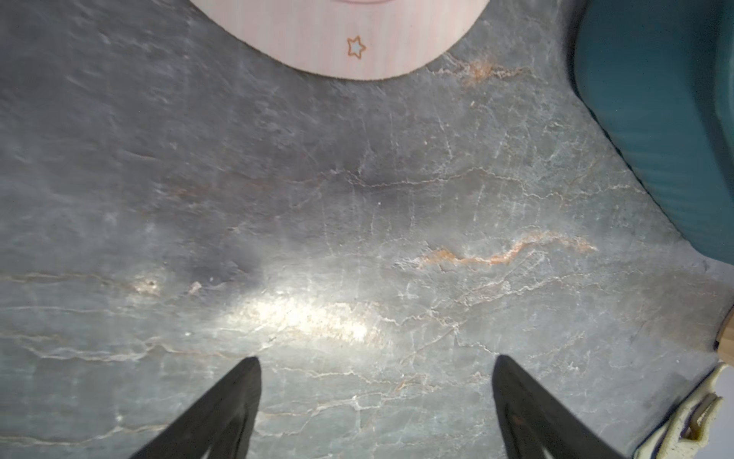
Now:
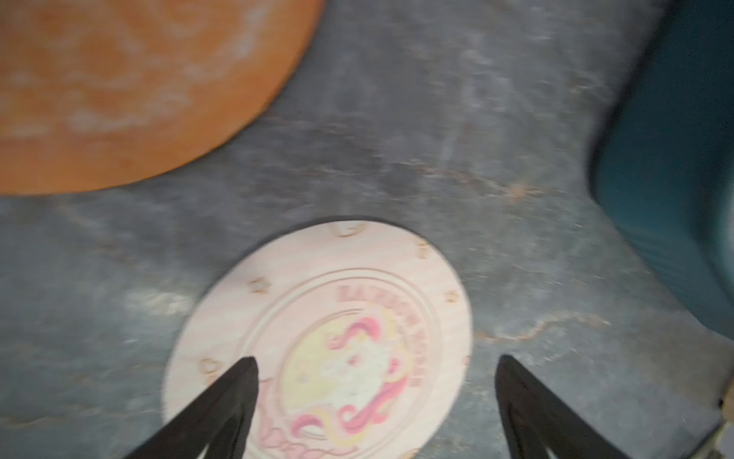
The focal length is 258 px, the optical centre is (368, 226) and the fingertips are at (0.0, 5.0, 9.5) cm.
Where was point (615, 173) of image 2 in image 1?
[599, 45]
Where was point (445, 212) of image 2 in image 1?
[386, 87]
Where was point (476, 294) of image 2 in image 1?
[436, 203]
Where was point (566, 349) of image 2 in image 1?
[548, 276]
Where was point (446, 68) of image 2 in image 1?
out of view
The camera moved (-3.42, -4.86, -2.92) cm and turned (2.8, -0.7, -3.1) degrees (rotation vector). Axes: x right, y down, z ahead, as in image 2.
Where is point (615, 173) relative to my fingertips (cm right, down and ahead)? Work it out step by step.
In image 1: (599, 45)
Lens distortion: small
With the camera's turn undone = (599, 45) rotated by (-2.8, 0.7, 3.1) degrees = (606, 74)
Disparity in y = 74 − 173 = -99 px
Pixels from centre = 74 − 226 = -152 px
Depth = (focal length × move down − pixels from centre × move ahead) ÷ disparity = (258 × (-4.86) − (-152) × (-2.92)) ÷ (-99) = (-1253.88 − 443.84) ÷ (-99) = -1697.72 ÷ (-99) = 17.1 cm
Right of the camera ≈ 16.4 cm
Down from the camera ≈ -3.3 cm
From the fingertips = (right, down, depth) − fingertips = (16.4, -3.3, 17.1) − (0.0, 5.0, 9.5) = (16.4, -8.3, 7.6) cm
Between the fingers? no
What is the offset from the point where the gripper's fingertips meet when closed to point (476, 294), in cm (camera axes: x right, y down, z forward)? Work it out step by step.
In image 1: (436, 203)
Lens distortion: small, but non-square pixels can throw off triangulation
Depth ≈ 18.2 cm
Right of the camera ≈ 7.6 cm
Down from the camera ≈ 4.5 cm
From the fingertips = (right, down, depth) − fingertips = (7.6, 4.5, 18.2) − (0.0, 5.0, 9.5) = (7.6, -0.5, 8.7) cm
Between the fingers? no
